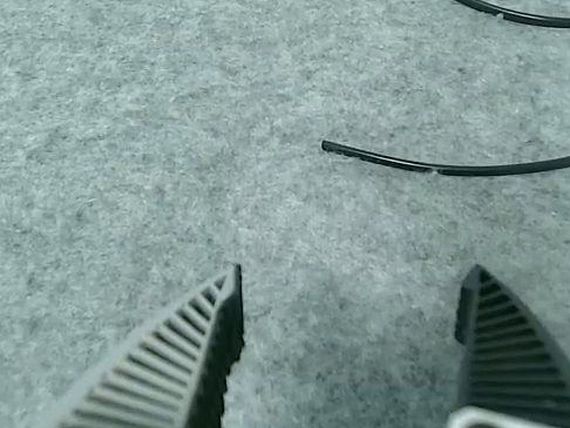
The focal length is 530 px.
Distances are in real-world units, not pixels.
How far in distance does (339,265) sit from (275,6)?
0.15 meters

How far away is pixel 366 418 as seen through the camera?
17.0 centimetres

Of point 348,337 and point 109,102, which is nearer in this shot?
point 348,337

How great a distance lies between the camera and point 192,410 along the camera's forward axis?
0.277 ft

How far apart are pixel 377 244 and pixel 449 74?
9.7cm

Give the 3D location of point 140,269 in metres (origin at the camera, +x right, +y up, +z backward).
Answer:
(-0.054, -0.020, -0.199)

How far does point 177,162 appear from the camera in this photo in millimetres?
221

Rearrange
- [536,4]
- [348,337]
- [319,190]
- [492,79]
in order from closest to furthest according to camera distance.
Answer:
[348,337]
[319,190]
[492,79]
[536,4]

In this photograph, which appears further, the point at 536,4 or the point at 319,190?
the point at 536,4

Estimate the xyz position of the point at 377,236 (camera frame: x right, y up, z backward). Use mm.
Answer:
(35, -8, -200)

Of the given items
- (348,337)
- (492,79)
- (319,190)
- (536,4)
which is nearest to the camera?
(348,337)

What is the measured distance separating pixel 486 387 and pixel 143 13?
0.25 meters

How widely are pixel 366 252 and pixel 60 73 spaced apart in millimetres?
168

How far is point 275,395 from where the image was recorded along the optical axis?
0.573 ft

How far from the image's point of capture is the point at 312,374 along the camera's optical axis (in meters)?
0.18

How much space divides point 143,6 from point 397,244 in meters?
0.18

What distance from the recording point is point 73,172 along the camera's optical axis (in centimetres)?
22.1

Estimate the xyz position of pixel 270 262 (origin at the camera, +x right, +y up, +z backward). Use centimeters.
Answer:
(-0.5, -1.8, -19.7)

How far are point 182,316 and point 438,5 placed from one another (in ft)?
0.74

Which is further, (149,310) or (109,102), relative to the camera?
(109,102)

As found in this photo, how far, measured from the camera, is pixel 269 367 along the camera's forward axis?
7.05 inches

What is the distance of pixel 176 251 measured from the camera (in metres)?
0.20

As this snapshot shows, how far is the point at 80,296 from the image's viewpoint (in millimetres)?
195
